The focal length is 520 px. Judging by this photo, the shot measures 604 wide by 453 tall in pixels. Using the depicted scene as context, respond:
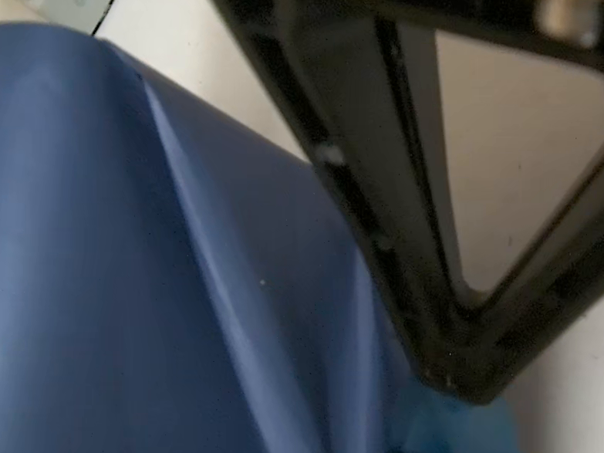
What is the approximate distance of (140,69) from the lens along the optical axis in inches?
4.14

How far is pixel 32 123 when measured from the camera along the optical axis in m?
0.097

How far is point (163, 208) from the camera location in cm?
10.0

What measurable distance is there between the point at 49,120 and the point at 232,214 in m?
0.029

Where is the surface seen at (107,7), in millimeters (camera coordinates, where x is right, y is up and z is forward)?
(-92, 104, 319)

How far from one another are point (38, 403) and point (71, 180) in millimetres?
32

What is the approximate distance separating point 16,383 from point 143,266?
22 millimetres

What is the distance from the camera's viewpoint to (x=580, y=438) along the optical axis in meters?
0.098

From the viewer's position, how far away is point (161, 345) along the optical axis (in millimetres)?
94

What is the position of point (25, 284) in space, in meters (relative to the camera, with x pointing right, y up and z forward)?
(-0.038, -0.008, 0.091)

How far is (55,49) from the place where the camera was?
10.1cm

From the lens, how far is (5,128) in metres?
0.097

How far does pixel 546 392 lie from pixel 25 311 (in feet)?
0.319

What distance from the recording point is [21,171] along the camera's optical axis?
0.313 ft

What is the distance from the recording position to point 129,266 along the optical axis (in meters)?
0.096

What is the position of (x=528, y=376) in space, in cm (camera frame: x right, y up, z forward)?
(5.2, -3.3, 11.1)
